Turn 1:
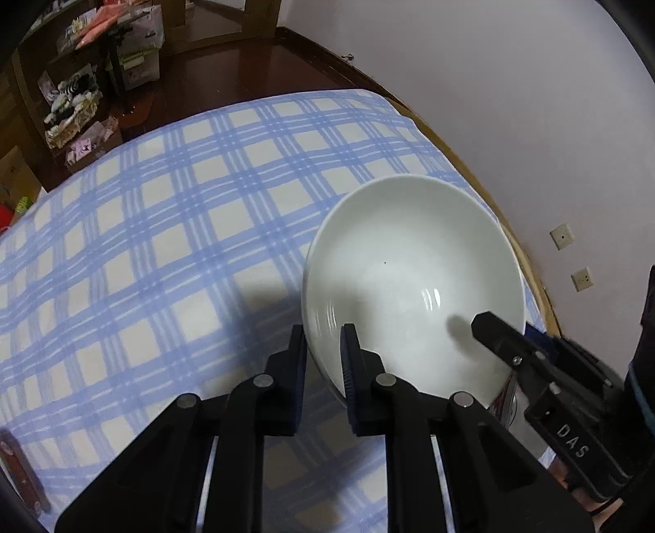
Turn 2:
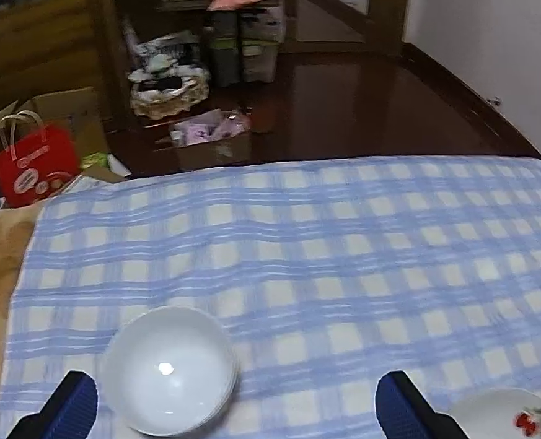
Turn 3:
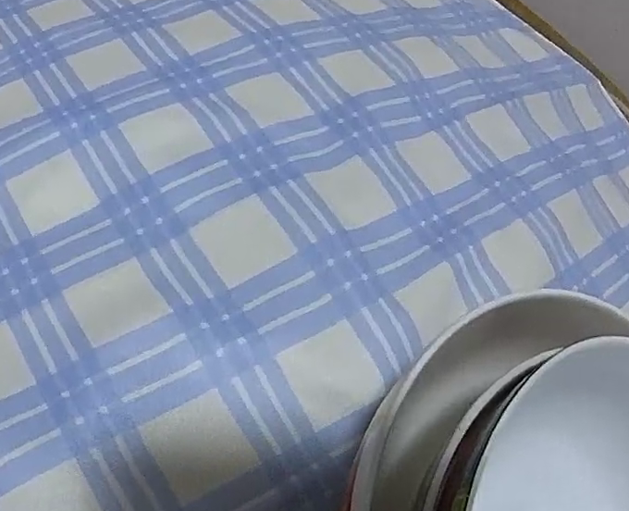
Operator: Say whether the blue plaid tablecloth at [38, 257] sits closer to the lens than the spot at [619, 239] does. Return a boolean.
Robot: True
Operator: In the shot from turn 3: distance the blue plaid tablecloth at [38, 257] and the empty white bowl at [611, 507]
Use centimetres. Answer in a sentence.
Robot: Between the blue plaid tablecloth at [38, 257] and the empty white bowl at [611, 507], the distance is 20 cm.
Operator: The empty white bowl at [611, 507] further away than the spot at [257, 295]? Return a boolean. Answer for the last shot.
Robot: False
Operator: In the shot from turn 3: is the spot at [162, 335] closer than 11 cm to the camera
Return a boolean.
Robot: False
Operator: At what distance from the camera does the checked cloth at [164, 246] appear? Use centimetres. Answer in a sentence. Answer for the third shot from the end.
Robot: Along the camera's viewing axis, the checked cloth at [164, 246] is 16 cm out.
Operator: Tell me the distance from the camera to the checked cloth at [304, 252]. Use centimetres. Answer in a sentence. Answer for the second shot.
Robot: The checked cloth at [304, 252] appears at a camera distance of 41 cm.
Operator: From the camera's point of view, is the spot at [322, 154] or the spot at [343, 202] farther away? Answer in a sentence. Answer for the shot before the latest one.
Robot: As for the spot at [343, 202] and the spot at [322, 154], the farther away is the spot at [322, 154].
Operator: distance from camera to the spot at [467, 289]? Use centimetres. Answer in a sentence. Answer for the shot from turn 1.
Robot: The z-distance from the camera to the spot at [467, 289] is 15 cm.
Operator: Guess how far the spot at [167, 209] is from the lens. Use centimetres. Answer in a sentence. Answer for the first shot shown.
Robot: The distance between the lens and the spot at [167, 209] is 17 cm.
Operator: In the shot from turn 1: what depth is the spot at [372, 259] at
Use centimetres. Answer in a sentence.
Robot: From the lens, the spot at [372, 259] is about 15 cm away.
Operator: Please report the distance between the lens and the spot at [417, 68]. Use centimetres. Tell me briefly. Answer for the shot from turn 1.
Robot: The spot at [417, 68] is at a depth of 79 cm.
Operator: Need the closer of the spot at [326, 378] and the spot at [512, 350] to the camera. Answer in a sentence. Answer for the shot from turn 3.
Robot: Comparing the spot at [326, 378] and the spot at [512, 350], the smaller distance from the camera belongs to the spot at [512, 350].
